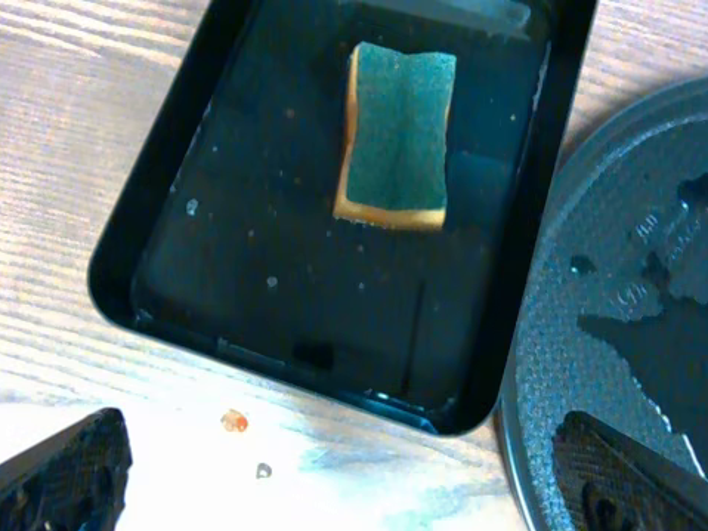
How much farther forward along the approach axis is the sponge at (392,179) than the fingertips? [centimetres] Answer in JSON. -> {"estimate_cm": 16.0}
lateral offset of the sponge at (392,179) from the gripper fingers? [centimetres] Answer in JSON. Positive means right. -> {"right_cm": 2.5}
